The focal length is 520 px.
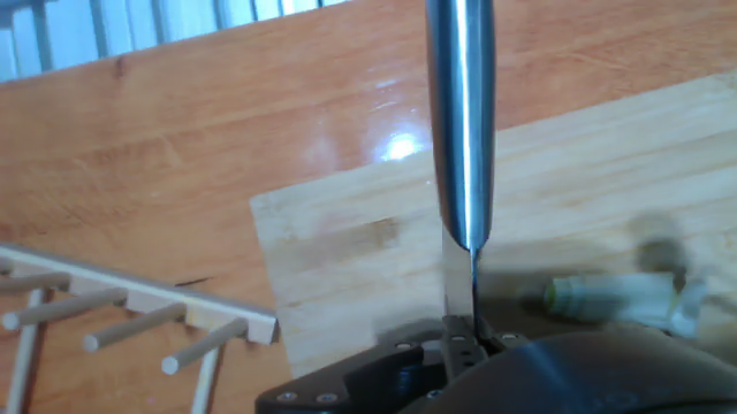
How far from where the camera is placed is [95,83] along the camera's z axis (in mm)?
370

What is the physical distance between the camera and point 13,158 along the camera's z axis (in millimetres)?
371

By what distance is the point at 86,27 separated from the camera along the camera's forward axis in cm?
39.8

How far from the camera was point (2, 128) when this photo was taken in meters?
0.373

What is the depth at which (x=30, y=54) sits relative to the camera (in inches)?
15.82

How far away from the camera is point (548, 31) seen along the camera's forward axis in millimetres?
343

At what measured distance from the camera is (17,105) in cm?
37.3

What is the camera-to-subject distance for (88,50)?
1.298ft

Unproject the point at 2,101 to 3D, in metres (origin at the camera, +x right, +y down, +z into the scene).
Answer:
(-0.267, -0.077, 0.373)

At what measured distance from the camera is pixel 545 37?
34.4 centimetres
